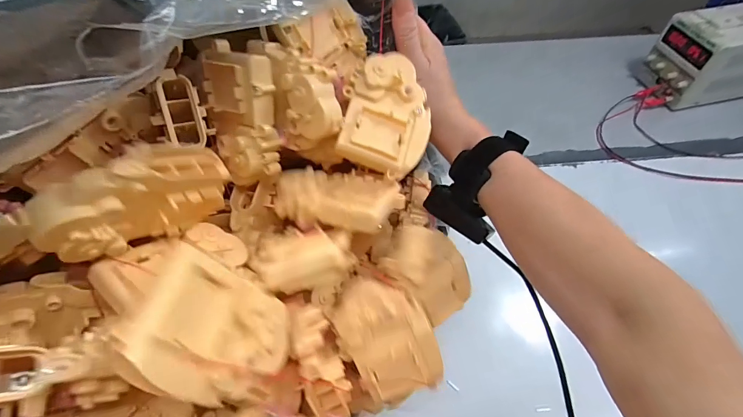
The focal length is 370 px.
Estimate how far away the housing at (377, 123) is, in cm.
30.7
